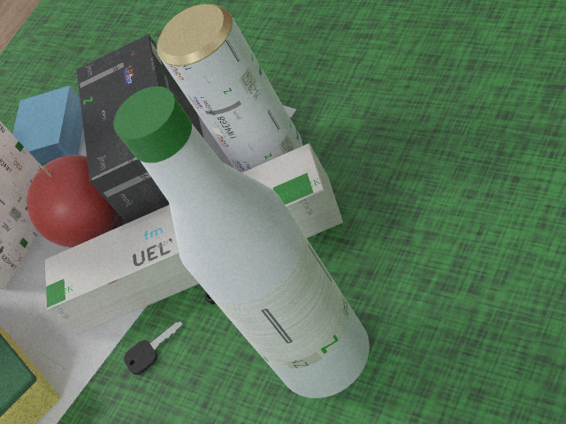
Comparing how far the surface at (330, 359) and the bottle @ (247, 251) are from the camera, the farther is the surface at (330, 359).
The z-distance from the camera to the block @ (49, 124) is 30.5 inches.
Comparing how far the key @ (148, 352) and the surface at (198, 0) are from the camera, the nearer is the key @ (148, 352).
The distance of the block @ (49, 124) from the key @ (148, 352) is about 9.5 inches.
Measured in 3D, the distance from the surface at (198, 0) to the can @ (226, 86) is 10.6 inches.
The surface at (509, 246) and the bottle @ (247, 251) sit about 7.7 inches from each other.
